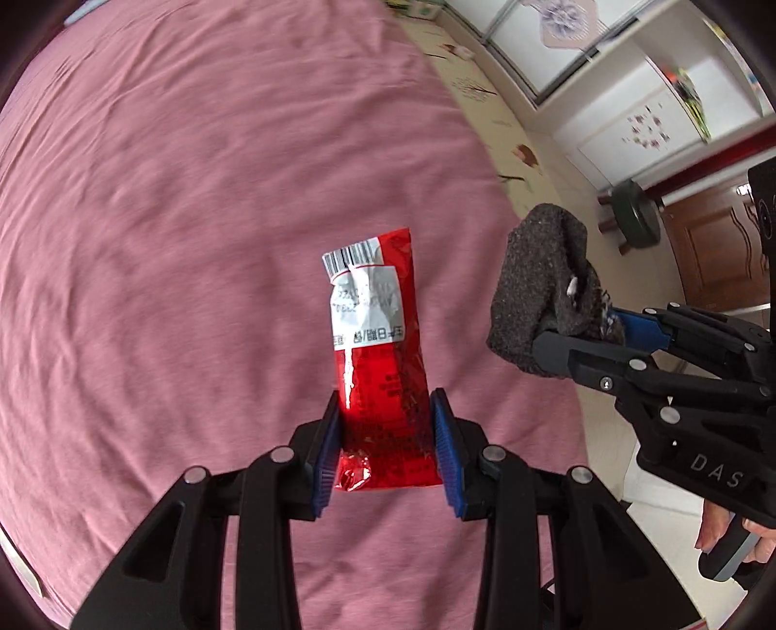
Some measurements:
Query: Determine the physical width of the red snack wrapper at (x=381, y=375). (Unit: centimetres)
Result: I'd say 3.0 cm.
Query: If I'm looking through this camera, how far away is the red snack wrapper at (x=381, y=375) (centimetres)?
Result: About 9.8 cm.
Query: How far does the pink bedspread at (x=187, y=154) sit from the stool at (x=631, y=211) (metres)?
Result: ~1.438 m
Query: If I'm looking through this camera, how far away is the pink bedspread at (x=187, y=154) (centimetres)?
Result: Depth: 15.3 cm.
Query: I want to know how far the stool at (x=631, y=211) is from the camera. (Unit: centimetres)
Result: Around 88.2 cm.
